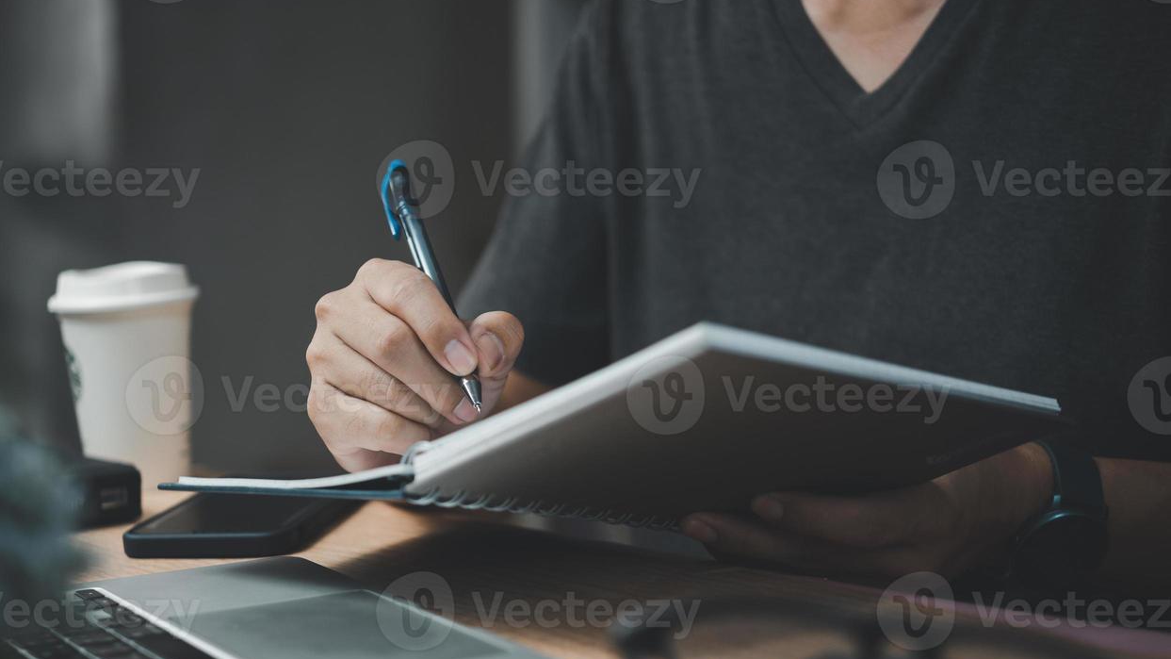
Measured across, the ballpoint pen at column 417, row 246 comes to 1.2 cm.
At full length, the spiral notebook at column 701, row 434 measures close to 35.5 cm.
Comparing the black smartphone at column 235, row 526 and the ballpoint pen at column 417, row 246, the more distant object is the ballpoint pen.
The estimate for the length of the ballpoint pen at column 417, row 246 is 15.5 cm.
